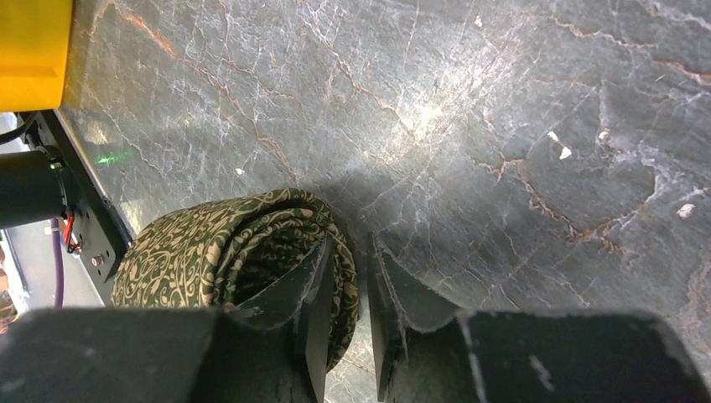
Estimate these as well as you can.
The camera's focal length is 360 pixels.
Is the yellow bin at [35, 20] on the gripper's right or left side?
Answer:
Pretty sure it's left.
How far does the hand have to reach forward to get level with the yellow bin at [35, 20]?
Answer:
Looks like 17 centimetres.
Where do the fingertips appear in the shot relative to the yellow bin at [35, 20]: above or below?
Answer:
The fingertips appear below the yellow bin at [35, 20] in the shot.
